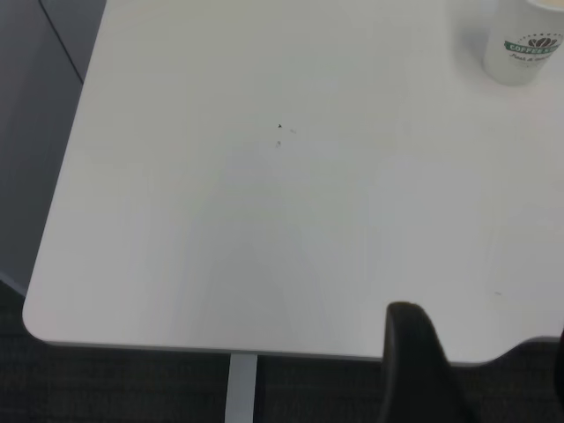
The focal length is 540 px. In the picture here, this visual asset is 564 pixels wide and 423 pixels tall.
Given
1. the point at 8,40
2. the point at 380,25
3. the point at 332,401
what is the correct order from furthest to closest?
the point at 332,401 > the point at 8,40 > the point at 380,25

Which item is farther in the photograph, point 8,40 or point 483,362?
point 8,40

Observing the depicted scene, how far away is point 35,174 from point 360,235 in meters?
0.718

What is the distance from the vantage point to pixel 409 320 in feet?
0.389

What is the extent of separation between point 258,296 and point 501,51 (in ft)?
1.126

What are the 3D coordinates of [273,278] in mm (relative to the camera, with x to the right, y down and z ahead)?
(-13, 55, 487)

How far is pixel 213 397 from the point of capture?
1241 mm

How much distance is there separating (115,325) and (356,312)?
8.26 inches

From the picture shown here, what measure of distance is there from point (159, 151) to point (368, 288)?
0.822ft

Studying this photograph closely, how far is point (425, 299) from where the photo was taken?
47.7 centimetres

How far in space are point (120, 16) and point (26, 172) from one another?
17.39 inches

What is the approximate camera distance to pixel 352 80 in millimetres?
585

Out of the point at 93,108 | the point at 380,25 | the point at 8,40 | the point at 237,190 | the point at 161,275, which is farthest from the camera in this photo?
the point at 8,40

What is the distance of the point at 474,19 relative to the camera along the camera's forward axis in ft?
2.026

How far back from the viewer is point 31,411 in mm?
1239

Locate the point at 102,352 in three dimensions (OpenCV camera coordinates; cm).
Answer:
(-44.0, 32.1, 129.3)

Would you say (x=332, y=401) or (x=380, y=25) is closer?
(x=380, y=25)

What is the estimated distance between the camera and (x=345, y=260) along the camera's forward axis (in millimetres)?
494

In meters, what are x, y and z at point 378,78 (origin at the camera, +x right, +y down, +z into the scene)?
(0.098, -0.150, 0.584)

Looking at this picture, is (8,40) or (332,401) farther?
(332,401)

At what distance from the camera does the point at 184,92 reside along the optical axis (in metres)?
0.583

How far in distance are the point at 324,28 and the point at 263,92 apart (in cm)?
11.2

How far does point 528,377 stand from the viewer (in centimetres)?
125.7
